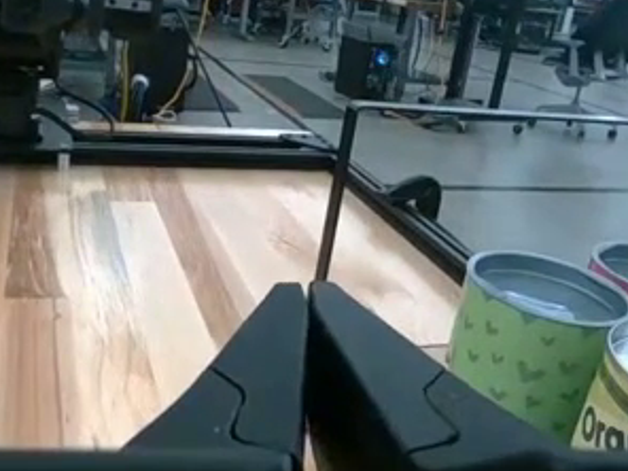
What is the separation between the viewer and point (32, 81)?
2.174ft

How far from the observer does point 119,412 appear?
1.197 ft

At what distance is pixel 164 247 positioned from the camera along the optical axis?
562 mm

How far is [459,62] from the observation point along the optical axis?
514.7 cm

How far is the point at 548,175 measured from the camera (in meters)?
4.251

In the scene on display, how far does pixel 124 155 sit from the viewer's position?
2.414 feet

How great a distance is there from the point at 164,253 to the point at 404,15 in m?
5.128

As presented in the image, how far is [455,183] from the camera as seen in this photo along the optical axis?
3.804 metres

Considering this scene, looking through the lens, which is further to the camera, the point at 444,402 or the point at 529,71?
the point at 529,71

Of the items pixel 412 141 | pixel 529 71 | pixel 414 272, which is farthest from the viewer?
pixel 529 71

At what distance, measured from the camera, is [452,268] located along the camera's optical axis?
2.002 feet

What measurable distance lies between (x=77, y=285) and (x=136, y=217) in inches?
5.42

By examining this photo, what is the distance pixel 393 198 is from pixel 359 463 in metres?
0.636

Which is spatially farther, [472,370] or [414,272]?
[414,272]

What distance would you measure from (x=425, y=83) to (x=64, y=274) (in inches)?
197.83

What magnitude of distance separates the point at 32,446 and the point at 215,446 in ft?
1.024

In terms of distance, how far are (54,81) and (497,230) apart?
9.258 ft

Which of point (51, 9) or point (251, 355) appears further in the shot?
point (51, 9)

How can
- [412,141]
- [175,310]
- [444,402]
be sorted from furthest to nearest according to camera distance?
[412,141] → [175,310] → [444,402]

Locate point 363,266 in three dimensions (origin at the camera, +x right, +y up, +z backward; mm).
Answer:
(40, -25, -591)

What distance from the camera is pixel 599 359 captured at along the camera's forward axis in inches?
10.85

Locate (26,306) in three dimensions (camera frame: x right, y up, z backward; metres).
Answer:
(-0.191, -0.047, -0.443)

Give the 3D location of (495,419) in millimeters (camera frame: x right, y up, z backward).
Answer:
(17, -17, -68)
